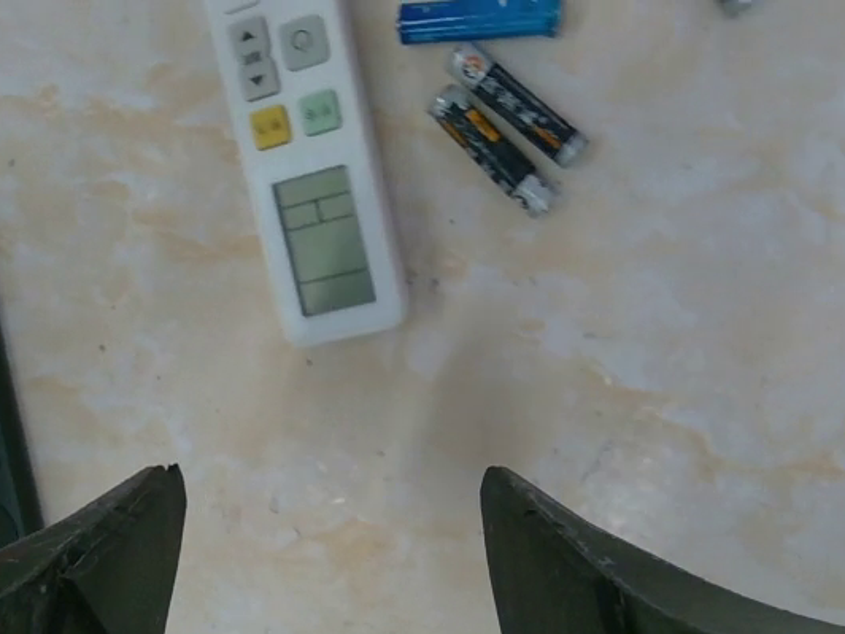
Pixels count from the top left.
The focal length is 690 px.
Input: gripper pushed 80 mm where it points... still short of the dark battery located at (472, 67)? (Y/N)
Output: Y
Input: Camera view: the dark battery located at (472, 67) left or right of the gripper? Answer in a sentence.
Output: I'm going with right.
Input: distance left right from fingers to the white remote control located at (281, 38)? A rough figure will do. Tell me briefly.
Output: Probably 13 mm to the left.
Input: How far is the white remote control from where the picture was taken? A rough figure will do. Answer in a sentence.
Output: Its depth is about 184 mm.
